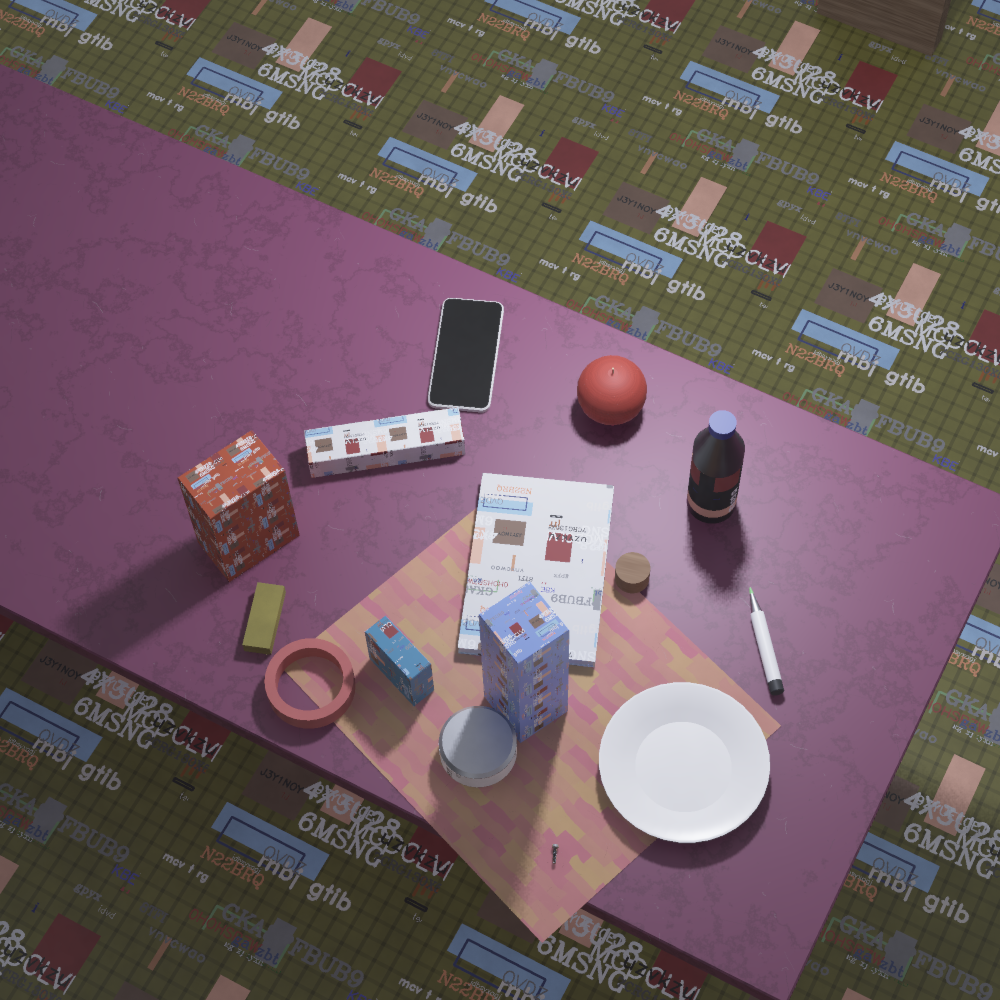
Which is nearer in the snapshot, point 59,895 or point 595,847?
point 595,847

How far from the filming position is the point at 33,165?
269.0 centimetres

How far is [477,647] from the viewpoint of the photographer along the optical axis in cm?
233.2

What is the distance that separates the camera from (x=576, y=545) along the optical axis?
2391 mm

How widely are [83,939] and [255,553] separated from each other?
0.811 metres

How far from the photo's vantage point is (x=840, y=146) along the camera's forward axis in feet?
11.584

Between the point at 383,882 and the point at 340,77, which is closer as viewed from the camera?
the point at 383,882

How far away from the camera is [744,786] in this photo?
2.251 meters

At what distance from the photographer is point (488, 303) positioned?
2.563 metres

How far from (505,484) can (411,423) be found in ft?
0.439

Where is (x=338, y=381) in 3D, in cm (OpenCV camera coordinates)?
(-19.6, -14.4, 252.3)

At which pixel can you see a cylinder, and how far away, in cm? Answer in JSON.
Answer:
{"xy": [632, 572], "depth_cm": 236.2}

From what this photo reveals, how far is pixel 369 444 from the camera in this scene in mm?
2438

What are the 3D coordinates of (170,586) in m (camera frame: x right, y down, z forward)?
(-0.380, 0.100, 2.395)

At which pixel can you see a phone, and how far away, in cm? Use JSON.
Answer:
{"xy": [466, 355], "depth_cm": 252.7}

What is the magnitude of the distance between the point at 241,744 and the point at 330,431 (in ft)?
2.463

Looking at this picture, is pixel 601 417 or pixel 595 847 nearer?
pixel 595 847

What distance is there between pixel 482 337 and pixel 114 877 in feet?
3.234

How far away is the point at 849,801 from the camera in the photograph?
225.4 cm
